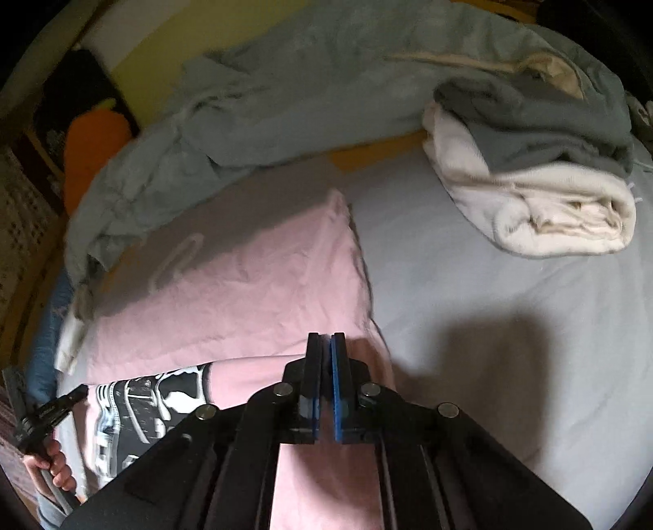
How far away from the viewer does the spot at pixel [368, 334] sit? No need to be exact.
150 mm

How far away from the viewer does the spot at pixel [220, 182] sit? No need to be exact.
383 mm

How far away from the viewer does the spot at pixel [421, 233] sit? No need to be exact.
184 mm

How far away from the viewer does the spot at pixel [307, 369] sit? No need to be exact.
91 mm

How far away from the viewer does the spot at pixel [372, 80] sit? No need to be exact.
257 mm

